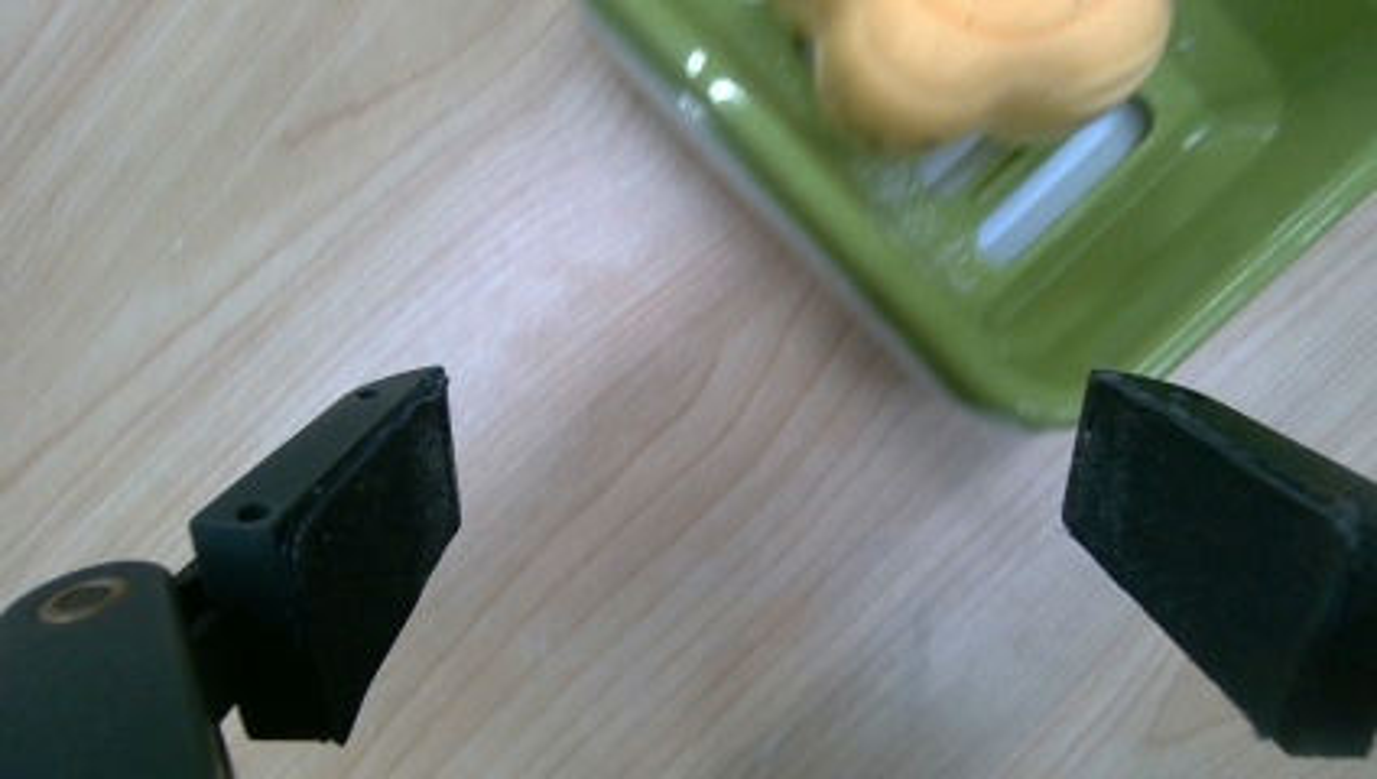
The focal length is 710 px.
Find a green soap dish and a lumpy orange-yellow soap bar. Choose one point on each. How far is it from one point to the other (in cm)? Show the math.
Green soap dish: pixel (1248, 170), depth: about 12.2 cm
Lumpy orange-yellow soap bar: pixel (940, 69), depth: about 10.2 cm
Offset in the image plane: about 6.2 cm
Depth offset = 12.2 - 10.2 = 2.0 cm
Total distance = sqrt(offset in the image plane^2 + depth offset^2) = sqrt(6.2^2 + 2.0^2) = 6.5 cm
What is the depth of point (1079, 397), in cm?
11.5
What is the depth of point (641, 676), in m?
0.16
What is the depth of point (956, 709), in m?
0.16
